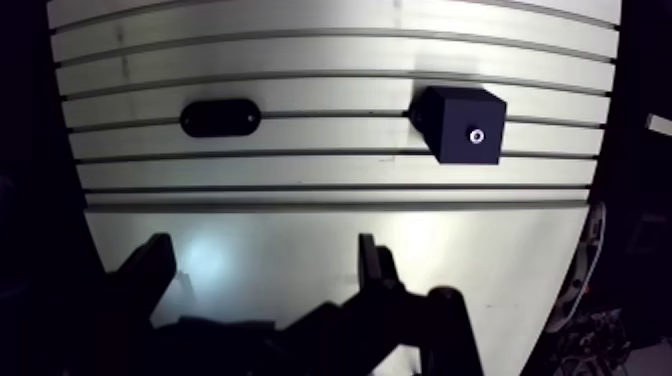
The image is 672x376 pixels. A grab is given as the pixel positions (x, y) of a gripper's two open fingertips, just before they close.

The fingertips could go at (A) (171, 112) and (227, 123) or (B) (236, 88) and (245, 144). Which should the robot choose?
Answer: B

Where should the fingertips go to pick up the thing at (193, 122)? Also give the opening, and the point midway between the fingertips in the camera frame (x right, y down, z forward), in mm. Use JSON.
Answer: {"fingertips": [[234, 87], [242, 145]], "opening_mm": 76, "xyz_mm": [-115, -100, 456]}

